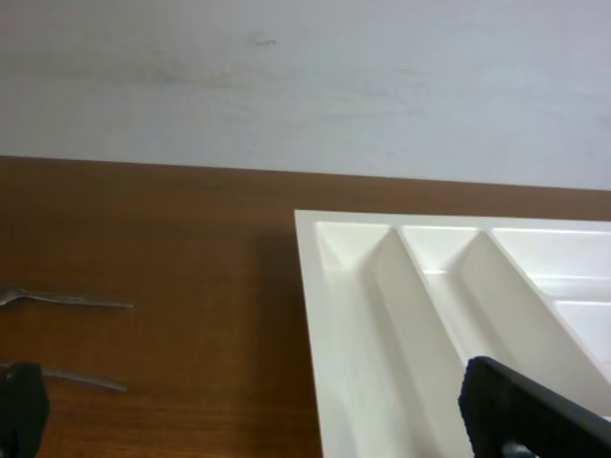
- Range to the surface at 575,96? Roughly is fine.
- 60 cm
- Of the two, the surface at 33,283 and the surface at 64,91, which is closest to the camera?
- The surface at 33,283
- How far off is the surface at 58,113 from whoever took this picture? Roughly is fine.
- 57 cm
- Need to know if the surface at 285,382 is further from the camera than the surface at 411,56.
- No
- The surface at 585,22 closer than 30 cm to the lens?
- No
